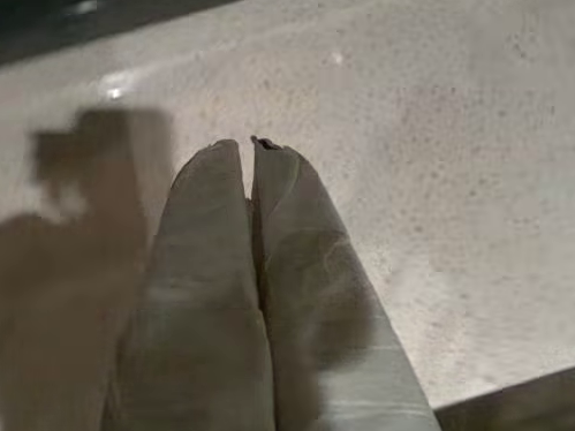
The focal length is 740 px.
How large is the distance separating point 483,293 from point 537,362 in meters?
0.04

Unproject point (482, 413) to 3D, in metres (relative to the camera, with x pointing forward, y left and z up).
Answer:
(0.388, -0.094, -0.098)

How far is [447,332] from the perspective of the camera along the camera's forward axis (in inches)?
15.46

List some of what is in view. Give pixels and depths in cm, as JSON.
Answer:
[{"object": "bare desk", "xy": [527, 173], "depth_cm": 41.3}]

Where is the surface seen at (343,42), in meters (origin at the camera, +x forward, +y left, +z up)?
(0.414, -0.029, 0.094)

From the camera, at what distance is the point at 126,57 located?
1.304 feet

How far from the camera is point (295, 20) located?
1.356ft

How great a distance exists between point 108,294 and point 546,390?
0.23 metres

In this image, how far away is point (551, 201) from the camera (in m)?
0.41

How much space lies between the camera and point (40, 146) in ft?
1.25

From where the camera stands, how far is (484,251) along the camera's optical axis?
403 mm

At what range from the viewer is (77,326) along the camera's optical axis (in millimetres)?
368

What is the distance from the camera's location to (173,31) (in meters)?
0.40

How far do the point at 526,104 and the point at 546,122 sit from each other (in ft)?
0.05

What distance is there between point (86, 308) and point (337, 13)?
0.21 meters
